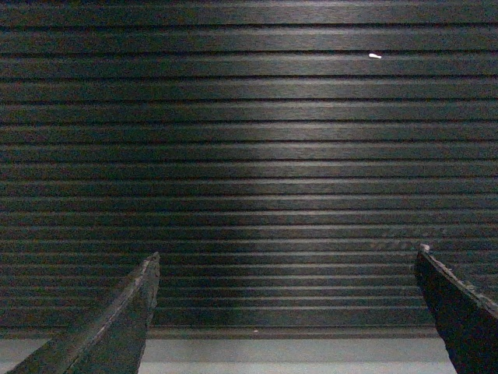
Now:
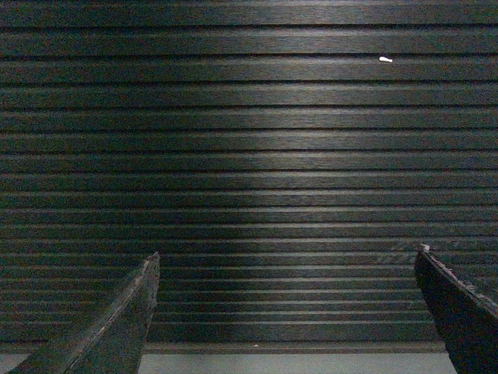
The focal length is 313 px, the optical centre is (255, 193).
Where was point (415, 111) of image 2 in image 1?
[404, 103]
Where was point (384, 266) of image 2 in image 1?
[377, 252]
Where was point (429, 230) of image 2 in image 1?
[419, 217]
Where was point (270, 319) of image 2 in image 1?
[269, 304]
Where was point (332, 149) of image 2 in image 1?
[326, 140]
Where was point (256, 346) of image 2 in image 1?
[256, 331]
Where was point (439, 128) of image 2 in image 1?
[426, 120]
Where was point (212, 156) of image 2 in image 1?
[213, 147]
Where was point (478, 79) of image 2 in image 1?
[462, 73]
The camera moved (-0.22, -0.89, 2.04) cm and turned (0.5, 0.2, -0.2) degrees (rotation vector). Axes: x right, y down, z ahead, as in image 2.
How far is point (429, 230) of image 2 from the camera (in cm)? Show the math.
Match in image 1: (419, 217)
Lens distortion: small
With the camera's turn undone = (419, 217) rotated by (-0.5, -0.2, 0.2) degrees = (418, 220)
Parallax in x = 418 − 429 = -11 px
Pixels from centre = 418 − 255 = 163 px
Depth = (focal length × move right − pixels from centre × move ahead) ÷ parallax = (313 × (-0.22) − 163 × 2.04) ÷ (-11) = (-68.86 − 332.52) ÷ (-11) = -401.38 ÷ (-11) = 36.5 cm
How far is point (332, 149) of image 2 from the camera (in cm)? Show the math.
Match in image 1: (326, 140)
Lens distortion: small
With the camera's turn undone = (326, 140) rotated by (-0.5, -0.2, 0.2) degrees = (325, 143)
Parallax in x = 325 − 332 = -7 px, too small to triangulate
Estimated depth ≈ 31.0 cm
